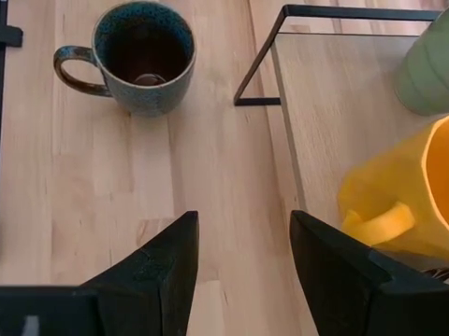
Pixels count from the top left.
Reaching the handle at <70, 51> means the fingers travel 0.154m left, 0.059m up and 0.215m forward.
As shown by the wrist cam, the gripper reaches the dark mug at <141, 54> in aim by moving up.
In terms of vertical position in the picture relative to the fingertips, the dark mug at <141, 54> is further up.
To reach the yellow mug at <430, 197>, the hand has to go right.
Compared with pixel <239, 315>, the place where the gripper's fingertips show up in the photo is higher.
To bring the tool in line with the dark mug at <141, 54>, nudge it left.
